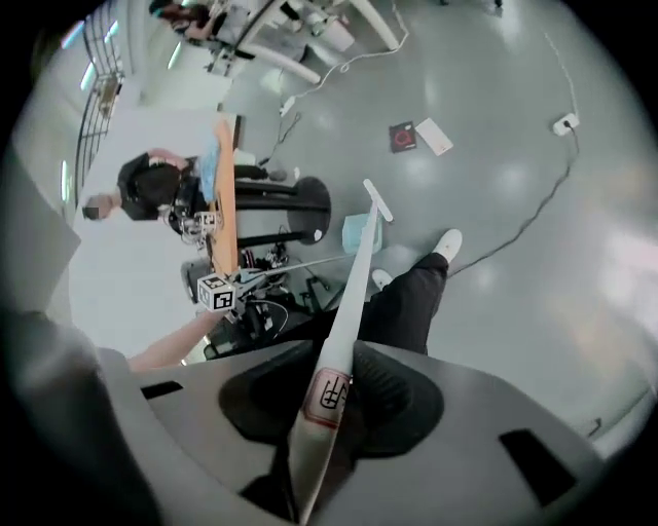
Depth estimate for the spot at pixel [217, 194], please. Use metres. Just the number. 0.540
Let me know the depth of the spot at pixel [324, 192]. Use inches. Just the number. 45.0
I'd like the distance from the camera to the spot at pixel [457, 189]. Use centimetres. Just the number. 59.9
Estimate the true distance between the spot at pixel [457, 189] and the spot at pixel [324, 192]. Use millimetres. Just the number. 885
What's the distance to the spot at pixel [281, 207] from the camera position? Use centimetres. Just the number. 85.7
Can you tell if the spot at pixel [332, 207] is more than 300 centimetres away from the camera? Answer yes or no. no
